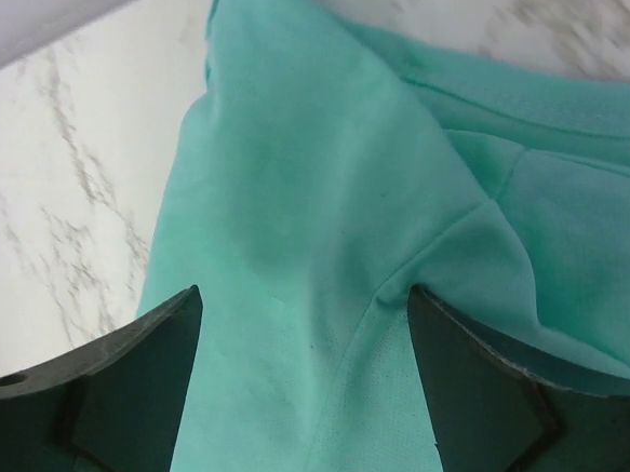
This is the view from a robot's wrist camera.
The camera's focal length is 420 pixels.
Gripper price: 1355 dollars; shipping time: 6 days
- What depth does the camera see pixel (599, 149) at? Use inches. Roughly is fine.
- Roughly 5 inches from the viewpoint.
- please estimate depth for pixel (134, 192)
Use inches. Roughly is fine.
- Roughly 9 inches.
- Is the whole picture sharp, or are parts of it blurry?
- Much of it is soft and blurry, especially toward the top.
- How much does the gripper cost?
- 1355 dollars
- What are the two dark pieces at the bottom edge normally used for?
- They look like gripper fingers, which are used for grasping and picking things up.
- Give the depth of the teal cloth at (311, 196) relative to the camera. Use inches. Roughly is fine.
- The camera is 6 inches from the teal cloth at (311, 196).
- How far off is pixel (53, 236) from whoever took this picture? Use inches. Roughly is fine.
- 11 inches or so.
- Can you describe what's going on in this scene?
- A piece of teal fabric with folds and a visible seam lies on a white, marble-patterned surface with grey veins. Two dark gripper fingers reach in from the bottom edge, over the fabric.
